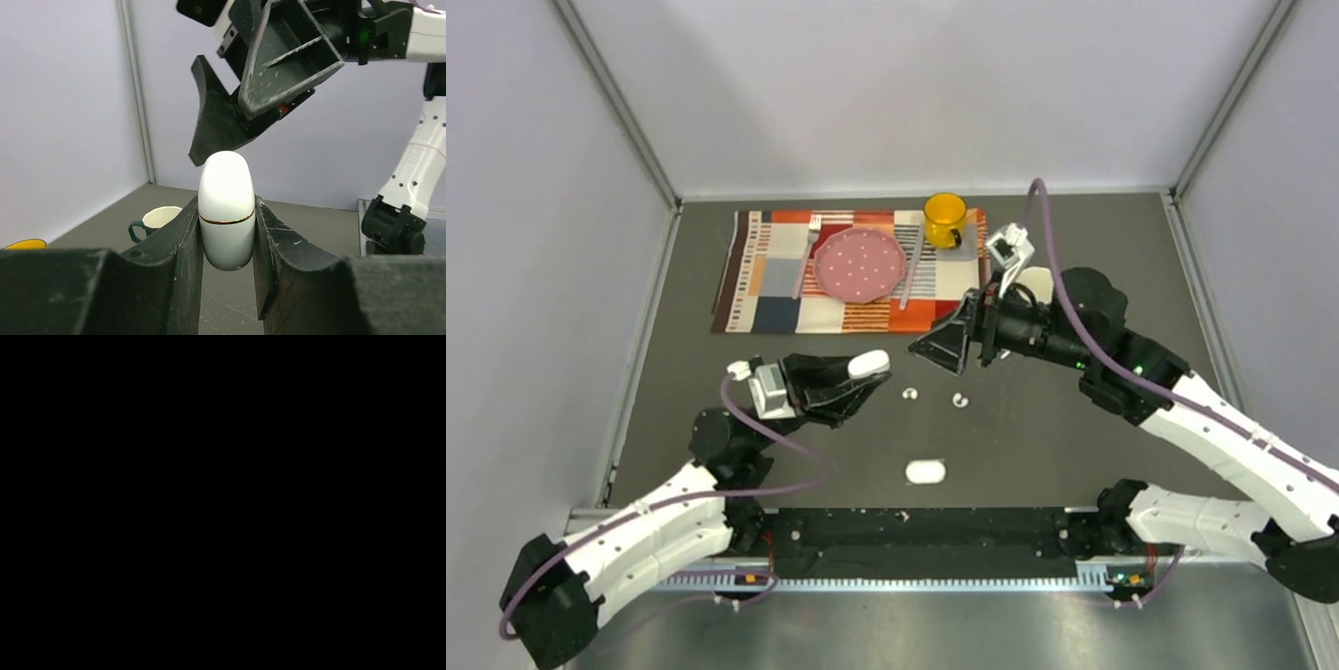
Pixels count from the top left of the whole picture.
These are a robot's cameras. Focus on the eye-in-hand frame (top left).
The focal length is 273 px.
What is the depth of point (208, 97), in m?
0.25
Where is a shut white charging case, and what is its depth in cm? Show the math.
Position in the image: (227, 209)
Opposite edges: (227, 150), (227, 270)
Apparent size = 270 - 150 = 120 px
Actual size: about 5.3 cm
Distance = focal length * actual size / apparent size = 273 * 5.3 / 120 = 12.1 cm
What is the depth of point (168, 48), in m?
0.85
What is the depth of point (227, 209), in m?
0.11
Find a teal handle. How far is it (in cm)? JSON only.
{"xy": [131, 231], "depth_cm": 56.6}
